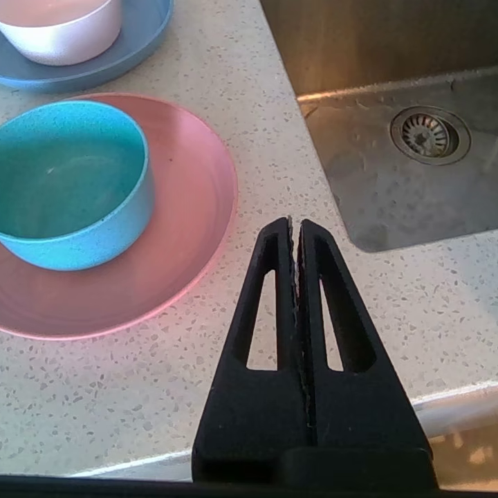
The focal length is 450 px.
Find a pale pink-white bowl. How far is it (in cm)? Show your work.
Position in the image: (61, 32)
Edges: (2, 32), (119, 32)
Size in pixels = 119 - 2 = 117 px
Real size: about 9.6 cm
Distance = focal length * real size / size in pixels = 450 * 9.6 / 117 = 36.9 cm
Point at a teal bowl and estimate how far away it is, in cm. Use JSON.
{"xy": [59, 196], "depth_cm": 32.7}
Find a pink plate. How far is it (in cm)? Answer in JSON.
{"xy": [37, 303], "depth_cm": 29.3}
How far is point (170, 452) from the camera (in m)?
0.25
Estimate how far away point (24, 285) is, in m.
0.30
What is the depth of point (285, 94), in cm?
39.6
